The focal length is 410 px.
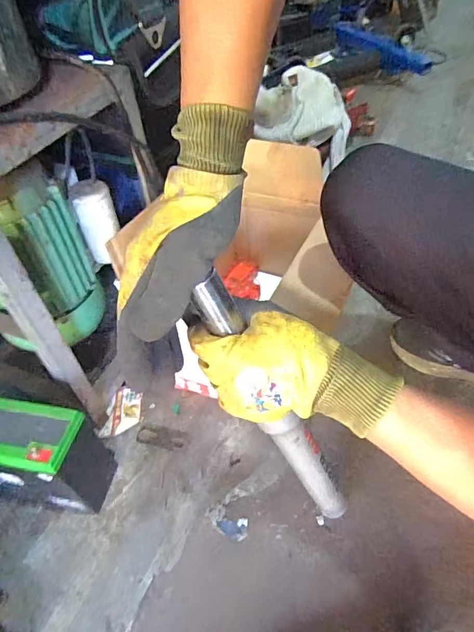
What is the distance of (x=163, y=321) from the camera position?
28.2 centimetres

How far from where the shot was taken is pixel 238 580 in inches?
20.56

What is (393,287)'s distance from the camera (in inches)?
19.24

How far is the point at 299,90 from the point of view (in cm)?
107.3

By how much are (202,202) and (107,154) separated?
0.475 metres

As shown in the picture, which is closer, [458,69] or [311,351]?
[311,351]

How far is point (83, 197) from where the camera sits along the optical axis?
57.5 cm

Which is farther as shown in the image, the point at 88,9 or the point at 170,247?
the point at 88,9

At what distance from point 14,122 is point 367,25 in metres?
1.987

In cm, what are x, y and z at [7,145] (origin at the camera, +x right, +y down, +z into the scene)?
(-22.6, -16.8, 40.6)

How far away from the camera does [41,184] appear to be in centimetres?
52.6

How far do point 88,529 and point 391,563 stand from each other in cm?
41.1

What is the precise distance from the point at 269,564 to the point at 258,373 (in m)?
0.352

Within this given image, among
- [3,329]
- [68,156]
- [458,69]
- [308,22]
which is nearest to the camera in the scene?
[3,329]

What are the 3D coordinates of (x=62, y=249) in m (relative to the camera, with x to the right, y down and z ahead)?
(-0.247, -0.094, 0.582)

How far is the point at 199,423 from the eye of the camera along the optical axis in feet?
2.181

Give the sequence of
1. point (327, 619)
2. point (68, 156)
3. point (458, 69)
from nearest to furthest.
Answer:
point (327, 619) < point (68, 156) < point (458, 69)

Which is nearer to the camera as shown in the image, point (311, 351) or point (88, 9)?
point (311, 351)

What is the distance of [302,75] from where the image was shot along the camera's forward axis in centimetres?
107.3

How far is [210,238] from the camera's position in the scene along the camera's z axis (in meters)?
0.273

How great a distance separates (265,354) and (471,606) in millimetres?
442

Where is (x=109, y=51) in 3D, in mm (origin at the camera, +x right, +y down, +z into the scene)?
(-166, -344, 537)

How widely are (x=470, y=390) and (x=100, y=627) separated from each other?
2.064 ft
